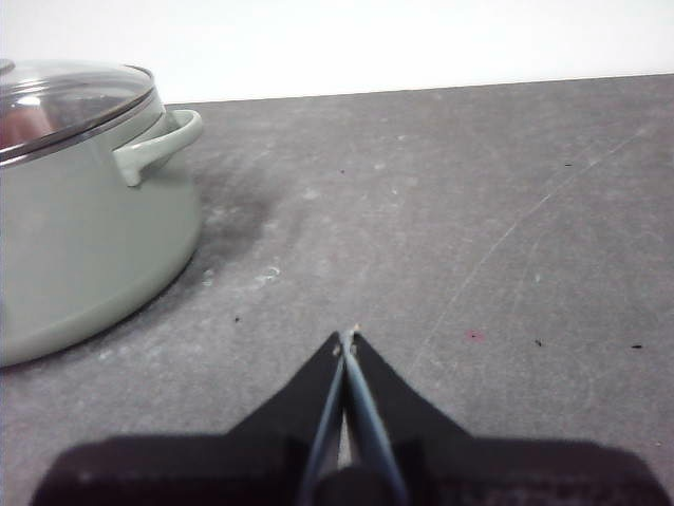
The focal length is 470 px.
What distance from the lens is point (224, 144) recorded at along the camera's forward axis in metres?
0.633

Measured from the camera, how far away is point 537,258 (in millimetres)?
348

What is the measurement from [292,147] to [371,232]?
23.9 centimetres

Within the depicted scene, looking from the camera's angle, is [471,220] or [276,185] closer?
[471,220]

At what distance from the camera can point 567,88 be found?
649 millimetres

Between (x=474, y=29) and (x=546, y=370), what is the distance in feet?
1.858

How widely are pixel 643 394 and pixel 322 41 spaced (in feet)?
2.136

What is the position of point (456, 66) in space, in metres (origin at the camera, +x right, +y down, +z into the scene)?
(0.179, -0.279, 0.708)

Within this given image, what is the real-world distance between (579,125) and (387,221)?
0.939 ft

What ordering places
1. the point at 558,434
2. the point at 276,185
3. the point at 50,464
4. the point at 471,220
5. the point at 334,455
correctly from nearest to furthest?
the point at 334,455 → the point at 558,434 → the point at 50,464 → the point at 471,220 → the point at 276,185

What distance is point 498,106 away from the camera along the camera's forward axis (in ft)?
2.042

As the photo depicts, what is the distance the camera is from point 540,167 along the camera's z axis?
1.531ft

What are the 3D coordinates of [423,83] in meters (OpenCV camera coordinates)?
(0.133, -0.261, 0.733)

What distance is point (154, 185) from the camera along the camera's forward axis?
0.317m

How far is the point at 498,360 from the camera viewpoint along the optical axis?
274 mm

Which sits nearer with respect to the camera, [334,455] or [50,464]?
[334,455]

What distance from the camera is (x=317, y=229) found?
423mm

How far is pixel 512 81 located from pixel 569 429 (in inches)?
23.62

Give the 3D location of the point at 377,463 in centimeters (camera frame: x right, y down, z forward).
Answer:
(0.7, 3.8, 8.5)

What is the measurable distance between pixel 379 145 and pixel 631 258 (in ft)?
1.017

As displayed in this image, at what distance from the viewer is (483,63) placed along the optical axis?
2.291ft

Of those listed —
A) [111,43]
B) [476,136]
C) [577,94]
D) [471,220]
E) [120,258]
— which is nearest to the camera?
[120,258]

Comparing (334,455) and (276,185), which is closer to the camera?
(334,455)
